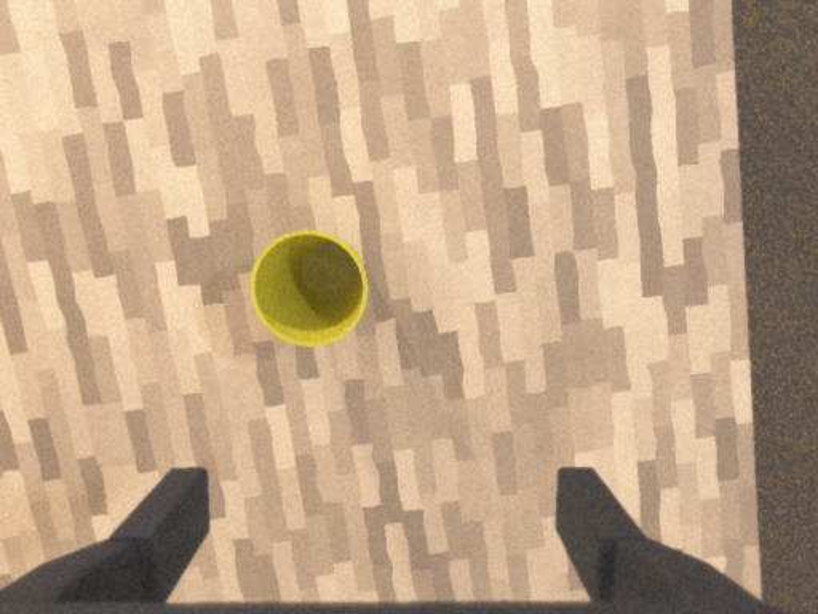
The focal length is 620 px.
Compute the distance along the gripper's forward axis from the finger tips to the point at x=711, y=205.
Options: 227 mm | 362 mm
362 mm
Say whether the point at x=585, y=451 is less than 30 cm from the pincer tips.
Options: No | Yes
No
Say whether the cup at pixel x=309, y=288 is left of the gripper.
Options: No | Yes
Yes
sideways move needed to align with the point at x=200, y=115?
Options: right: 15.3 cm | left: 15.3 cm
left: 15.3 cm
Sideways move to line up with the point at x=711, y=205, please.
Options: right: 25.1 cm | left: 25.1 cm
right: 25.1 cm
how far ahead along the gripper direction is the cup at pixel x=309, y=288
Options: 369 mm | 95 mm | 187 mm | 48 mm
369 mm
